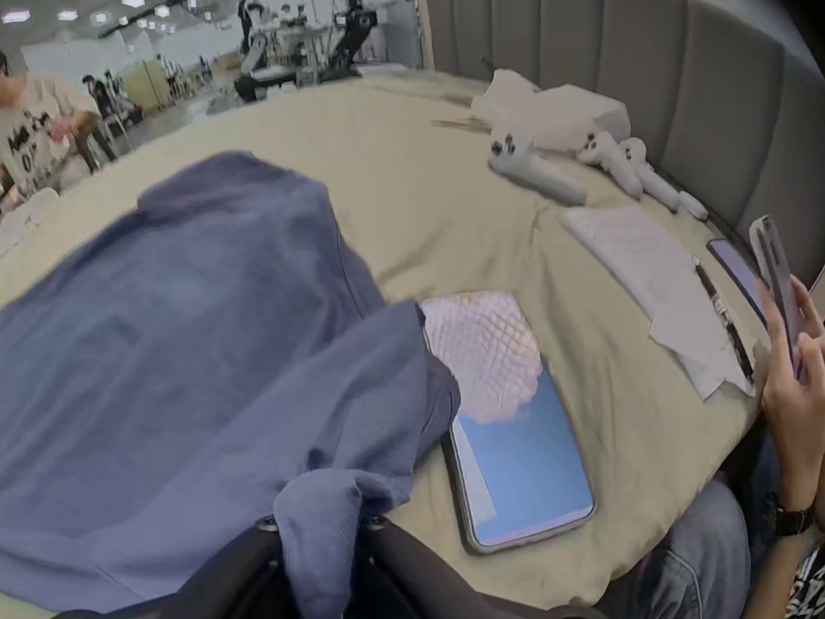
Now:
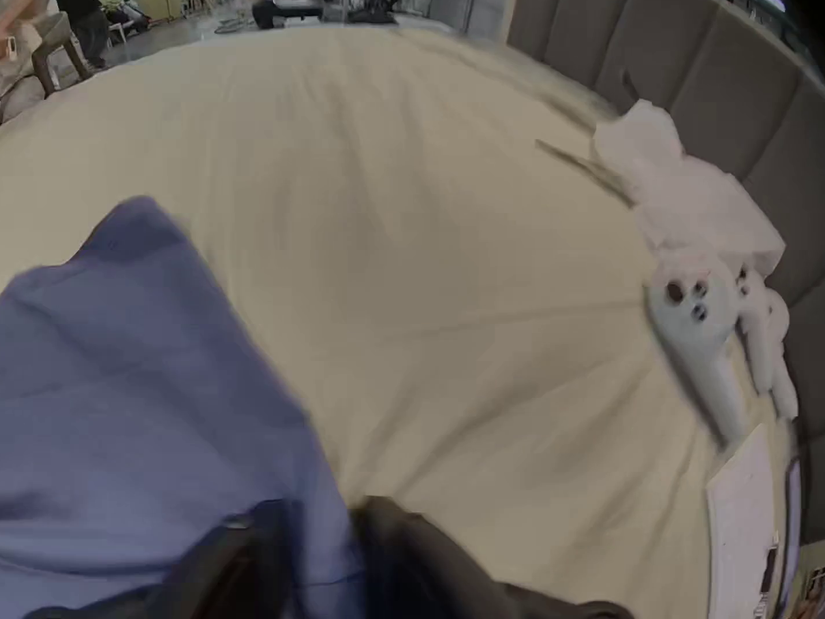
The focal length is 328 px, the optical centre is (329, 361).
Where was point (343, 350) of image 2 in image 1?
[332, 198]
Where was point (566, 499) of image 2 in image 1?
[422, 213]
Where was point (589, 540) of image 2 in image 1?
[439, 221]
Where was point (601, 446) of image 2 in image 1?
[439, 202]
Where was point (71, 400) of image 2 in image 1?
[232, 230]
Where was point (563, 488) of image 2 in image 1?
[420, 211]
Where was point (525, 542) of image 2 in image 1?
[406, 222]
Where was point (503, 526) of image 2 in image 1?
[395, 219]
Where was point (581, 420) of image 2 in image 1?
[426, 198]
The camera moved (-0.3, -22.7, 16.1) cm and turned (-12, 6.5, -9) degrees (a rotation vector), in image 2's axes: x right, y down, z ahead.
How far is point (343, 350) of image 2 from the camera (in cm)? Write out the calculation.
In image 1: (332, 198)
Lens distortion: too large to triangulate
Depth ≈ 11.2 cm
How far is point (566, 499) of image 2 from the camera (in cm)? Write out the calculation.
In image 1: (422, 213)
Lens distortion: too large to triangulate
Depth ≈ 9.0 cm
